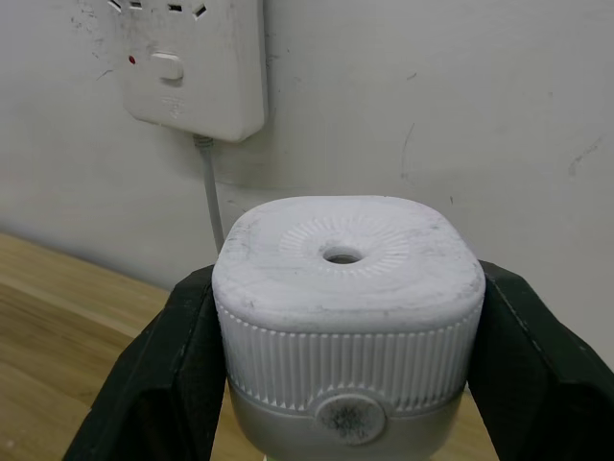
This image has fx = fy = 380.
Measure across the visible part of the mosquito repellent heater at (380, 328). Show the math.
Physical size ≈ 5.1 cm
Opposite edges: (221, 328), (477, 328)
Size in the image = 477 - 221 = 256 px
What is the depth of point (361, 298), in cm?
6.7
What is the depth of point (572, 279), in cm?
19.9
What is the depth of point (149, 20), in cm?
18.0
